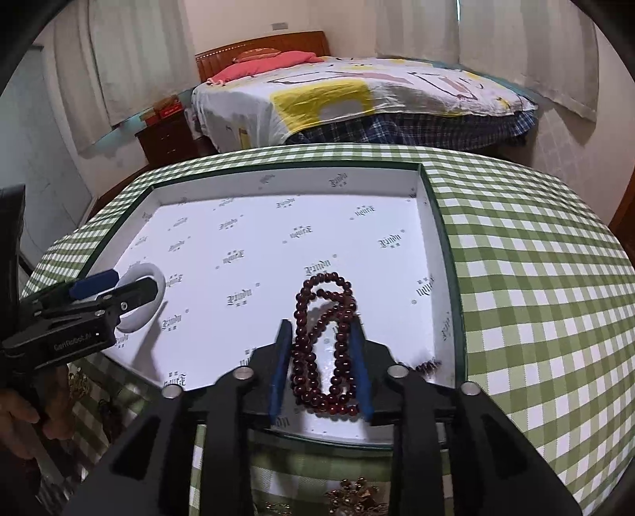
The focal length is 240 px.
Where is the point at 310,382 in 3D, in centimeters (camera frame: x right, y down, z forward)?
(-0.5, 6.0, 11.6)

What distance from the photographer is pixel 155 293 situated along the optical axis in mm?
153

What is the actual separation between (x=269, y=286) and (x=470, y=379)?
5.63 inches

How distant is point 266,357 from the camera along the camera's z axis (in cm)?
9.0

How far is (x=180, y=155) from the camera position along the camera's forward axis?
66.16 inches

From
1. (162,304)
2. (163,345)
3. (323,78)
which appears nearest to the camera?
(163,345)

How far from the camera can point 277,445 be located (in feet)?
0.328

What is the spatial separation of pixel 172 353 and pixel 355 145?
0.364 m

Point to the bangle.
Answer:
(153, 274)

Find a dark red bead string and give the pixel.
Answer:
(324,337)

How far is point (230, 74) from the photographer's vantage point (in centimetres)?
135.4

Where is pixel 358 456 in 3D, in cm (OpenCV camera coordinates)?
(1.9, 9.4, 9.2)

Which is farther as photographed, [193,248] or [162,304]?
[193,248]

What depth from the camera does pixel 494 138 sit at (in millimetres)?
739

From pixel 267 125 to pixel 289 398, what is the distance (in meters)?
0.437

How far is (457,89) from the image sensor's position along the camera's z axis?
0.585 m

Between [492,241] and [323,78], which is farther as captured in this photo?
[323,78]

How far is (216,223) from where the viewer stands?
0.225 m

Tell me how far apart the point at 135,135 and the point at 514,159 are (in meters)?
2.749
